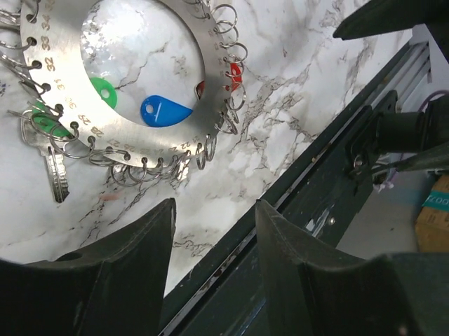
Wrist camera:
Which side of the blue key at (x=159, y=112), right or left from the camera's view, is farther from the silver key at (x=33, y=138) for a hand to reach in? -> right
If the silver key at (x=33, y=138) and the blue key at (x=159, y=112) swapped places, on which side of the silver key at (x=33, y=138) would the blue key at (x=159, y=112) then be in the image, left or right? -> left
